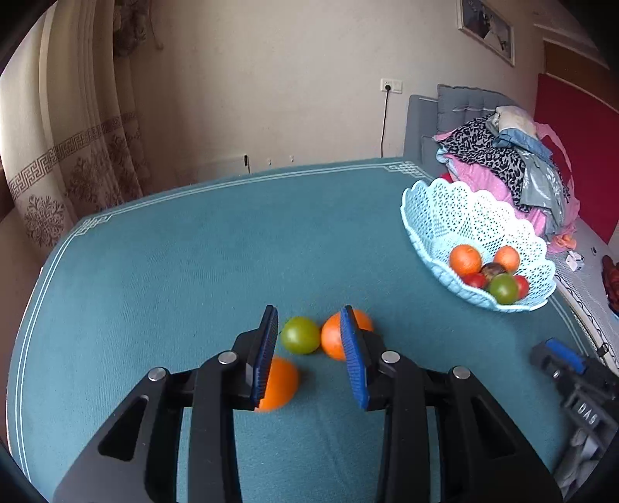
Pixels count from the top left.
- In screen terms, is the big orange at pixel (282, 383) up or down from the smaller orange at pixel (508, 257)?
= down
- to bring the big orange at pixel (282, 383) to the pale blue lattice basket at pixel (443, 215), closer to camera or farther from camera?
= farther
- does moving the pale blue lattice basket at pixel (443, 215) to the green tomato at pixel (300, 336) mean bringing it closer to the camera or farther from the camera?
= closer
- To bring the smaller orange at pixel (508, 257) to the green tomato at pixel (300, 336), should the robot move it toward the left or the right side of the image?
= left
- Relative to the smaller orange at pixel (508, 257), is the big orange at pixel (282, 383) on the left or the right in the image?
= left
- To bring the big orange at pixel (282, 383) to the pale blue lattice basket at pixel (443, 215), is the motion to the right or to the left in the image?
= right
